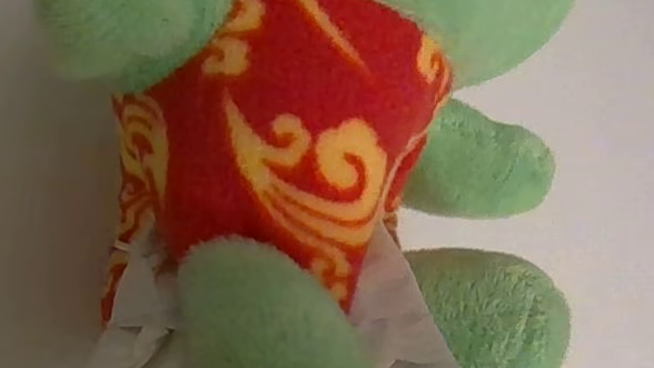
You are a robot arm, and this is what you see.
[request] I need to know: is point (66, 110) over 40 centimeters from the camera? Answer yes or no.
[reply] no
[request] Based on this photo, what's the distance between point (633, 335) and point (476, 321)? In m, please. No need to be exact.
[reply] around 0.12 meters
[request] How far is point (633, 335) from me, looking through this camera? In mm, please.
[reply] around 228 millimeters
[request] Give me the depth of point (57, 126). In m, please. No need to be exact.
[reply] around 0.16 meters
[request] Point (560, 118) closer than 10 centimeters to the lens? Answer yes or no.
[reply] no
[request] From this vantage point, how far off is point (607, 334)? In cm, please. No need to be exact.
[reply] around 22 centimeters
